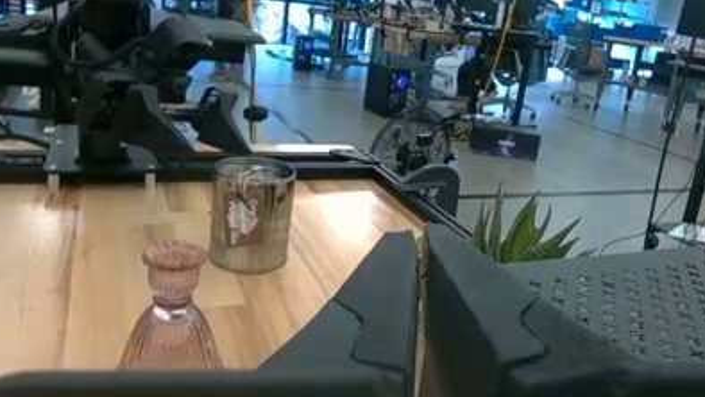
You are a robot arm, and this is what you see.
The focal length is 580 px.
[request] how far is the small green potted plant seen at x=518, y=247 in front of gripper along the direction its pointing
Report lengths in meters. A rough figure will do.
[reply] 0.27 meters
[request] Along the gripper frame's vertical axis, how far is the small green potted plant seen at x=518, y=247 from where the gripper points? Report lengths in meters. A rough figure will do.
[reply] Down by 0.16 meters
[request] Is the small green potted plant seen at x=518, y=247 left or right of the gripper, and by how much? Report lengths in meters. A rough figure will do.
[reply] Right by 0.10 meters
